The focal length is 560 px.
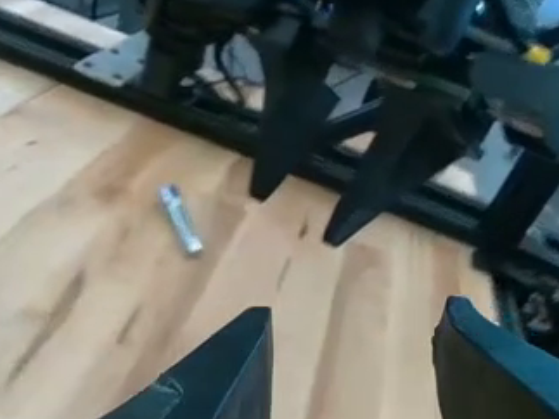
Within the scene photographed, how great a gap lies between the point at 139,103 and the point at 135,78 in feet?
0.10

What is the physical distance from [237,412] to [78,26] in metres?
0.70

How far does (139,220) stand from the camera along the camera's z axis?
1.395 ft

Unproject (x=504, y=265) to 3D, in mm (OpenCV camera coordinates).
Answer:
(217, 54, 529)

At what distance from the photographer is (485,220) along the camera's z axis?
0.55 m

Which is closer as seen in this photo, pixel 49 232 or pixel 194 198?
pixel 49 232

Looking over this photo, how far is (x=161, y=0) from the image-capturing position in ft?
1.66

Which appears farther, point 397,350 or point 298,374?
point 397,350

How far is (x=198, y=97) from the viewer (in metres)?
0.58

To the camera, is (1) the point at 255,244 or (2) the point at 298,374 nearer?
(2) the point at 298,374

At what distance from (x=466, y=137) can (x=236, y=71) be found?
15.68 inches

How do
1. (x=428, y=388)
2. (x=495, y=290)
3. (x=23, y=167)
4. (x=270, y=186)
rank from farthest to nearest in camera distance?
(x=495, y=290), (x=23, y=167), (x=428, y=388), (x=270, y=186)

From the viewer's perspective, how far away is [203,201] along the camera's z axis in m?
0.47

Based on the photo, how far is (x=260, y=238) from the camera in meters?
0.45

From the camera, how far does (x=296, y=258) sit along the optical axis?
1.466 ft

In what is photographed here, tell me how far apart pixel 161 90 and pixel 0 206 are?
21.6cm

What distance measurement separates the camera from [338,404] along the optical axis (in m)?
0.34

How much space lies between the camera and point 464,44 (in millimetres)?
234

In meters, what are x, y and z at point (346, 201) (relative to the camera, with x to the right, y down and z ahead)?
(0.030, -0.003, 0.244)

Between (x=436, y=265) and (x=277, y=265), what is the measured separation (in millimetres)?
161

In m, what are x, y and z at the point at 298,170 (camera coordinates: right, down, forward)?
(0.019, -0.037, 0.553)

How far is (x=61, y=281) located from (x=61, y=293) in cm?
1.1

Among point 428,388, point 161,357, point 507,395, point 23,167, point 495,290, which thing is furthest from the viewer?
point 495,290
